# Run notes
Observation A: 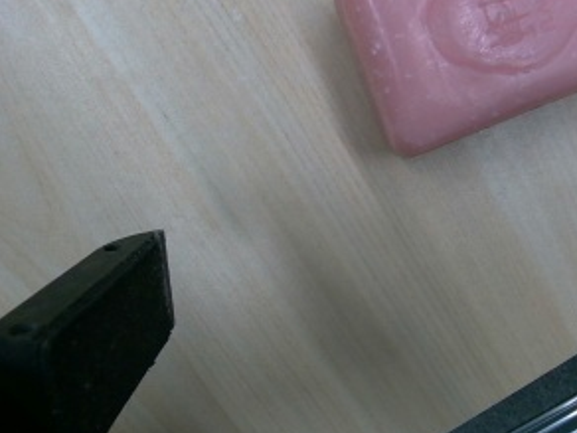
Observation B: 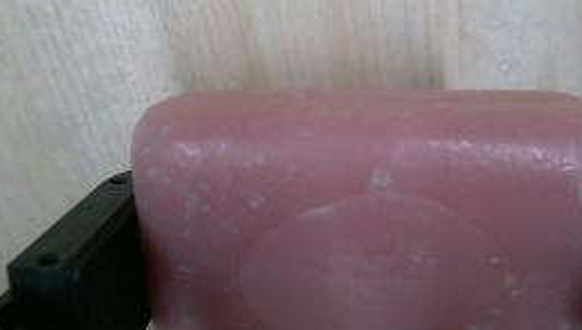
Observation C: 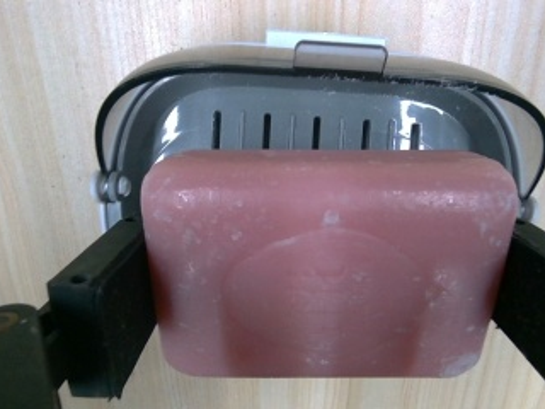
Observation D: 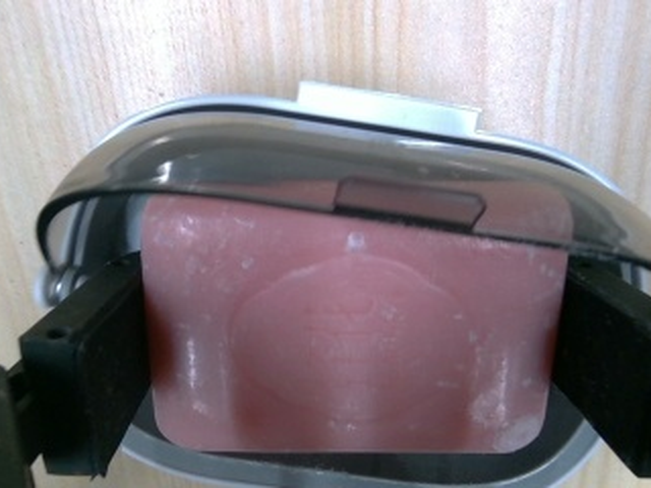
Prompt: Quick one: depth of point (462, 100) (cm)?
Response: about 12.4 centimetres

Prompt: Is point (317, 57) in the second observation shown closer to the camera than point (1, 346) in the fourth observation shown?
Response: yes

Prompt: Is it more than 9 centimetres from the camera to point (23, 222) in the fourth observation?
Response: yes

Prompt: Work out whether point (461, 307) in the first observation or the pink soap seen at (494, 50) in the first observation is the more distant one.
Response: point (461, 307) in the first observation

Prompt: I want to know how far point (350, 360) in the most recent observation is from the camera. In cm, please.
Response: about 7.1 centimetres

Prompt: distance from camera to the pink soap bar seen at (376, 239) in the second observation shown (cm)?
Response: about 6.8 centimetres

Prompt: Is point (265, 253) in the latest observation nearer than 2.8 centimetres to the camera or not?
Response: no

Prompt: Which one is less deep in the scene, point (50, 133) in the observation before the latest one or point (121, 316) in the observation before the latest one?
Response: point (121, 316) in the observation before the latest one

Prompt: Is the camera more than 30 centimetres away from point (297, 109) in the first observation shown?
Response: no

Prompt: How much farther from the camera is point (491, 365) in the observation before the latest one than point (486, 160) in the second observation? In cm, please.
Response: 12.3 centimetres

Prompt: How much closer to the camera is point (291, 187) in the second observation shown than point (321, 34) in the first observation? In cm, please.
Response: 6.6 centimetres

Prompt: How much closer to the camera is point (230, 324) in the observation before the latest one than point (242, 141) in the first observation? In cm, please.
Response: 6.2 centimetres

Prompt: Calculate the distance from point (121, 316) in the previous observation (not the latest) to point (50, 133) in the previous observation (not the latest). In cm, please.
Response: about 11.7 centimetres

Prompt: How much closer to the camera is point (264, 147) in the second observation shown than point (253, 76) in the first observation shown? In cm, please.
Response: 6.9 centimetres

